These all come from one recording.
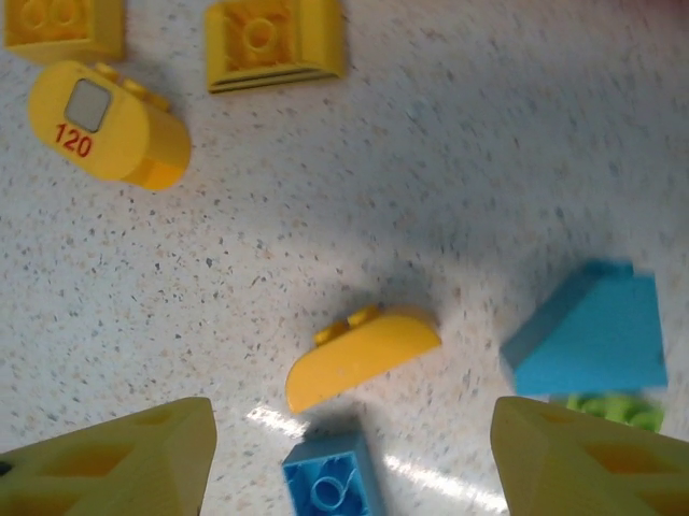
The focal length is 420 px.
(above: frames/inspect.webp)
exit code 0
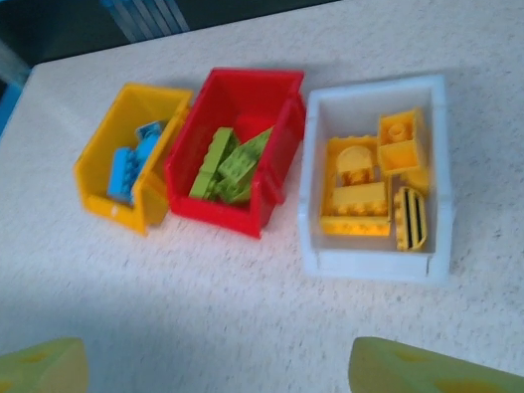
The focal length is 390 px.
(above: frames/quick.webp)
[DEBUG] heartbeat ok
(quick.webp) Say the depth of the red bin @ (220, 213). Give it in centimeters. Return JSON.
{"value_cm": 42.6}
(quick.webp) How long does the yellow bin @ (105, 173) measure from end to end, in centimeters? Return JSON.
{"value_cm": 18.3}
